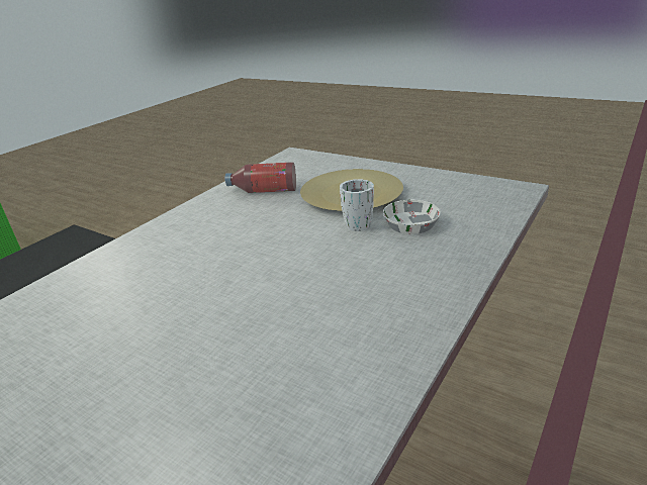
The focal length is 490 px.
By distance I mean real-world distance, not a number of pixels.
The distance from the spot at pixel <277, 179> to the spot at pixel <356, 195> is 267 mm.
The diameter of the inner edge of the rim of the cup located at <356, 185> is 55 mm.
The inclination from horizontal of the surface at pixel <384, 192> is 15°.
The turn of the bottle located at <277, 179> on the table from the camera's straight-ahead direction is 85°.
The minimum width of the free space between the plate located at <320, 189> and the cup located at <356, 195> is 12 mm.
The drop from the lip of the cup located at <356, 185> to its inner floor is 81 mm.
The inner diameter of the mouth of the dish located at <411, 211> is 106 mm.
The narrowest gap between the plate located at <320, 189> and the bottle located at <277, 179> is 18 mm.
